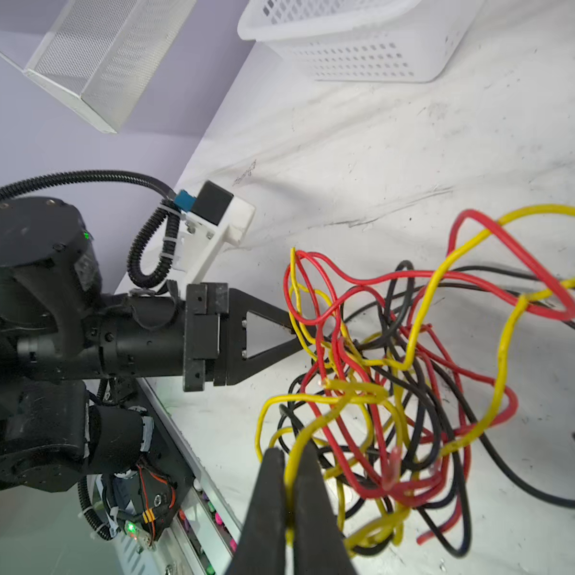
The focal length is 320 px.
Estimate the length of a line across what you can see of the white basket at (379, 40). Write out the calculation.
Real size ≈ 20.1 cm
Edge pixels: (257, 40), (459, 40)
Apparent size = 459 - 257 = 202 px
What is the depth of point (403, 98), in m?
0.338
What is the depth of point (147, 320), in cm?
21.9
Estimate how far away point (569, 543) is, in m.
0.167
